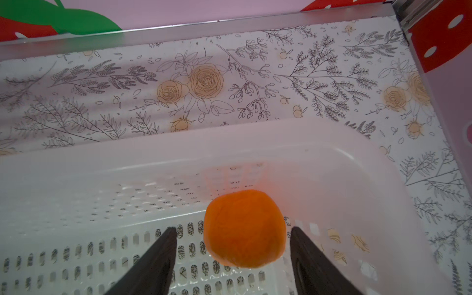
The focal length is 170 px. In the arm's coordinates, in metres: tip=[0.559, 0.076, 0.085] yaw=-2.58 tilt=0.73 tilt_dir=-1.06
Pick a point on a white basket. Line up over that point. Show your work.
White basket: pixel (74, 251)
Where the gripper would land: (231, 232)
Error right in the picture ≈ -0.134 m
Error up in the picture ≈ -0.023 m
Picture right, in the arm's axes = (cos(yaw), sin(yaw)) = (cos(-2.58), sin(-2.58)) = (-0.846, -0.533)
Picture up, in the arm's axes = (-sin(yaw), cos(yaw)) = (0.533, -0.846)
Move = error right × picture right + error up × picture up = -0.134 × (-0.846, -0.533) + (-0.023) × (0.533, -0.846) = (0.101, 0.091) m
New position = tip + move = (0.559, 0.076) + (0.101, 0.091) = (0.660, 0.167) m
Distance to move = √(0.101² + 0.091²) = 0.136 m
Lined up before moving (within 0.02 m)? 0.136 ≥ 0.02, so no
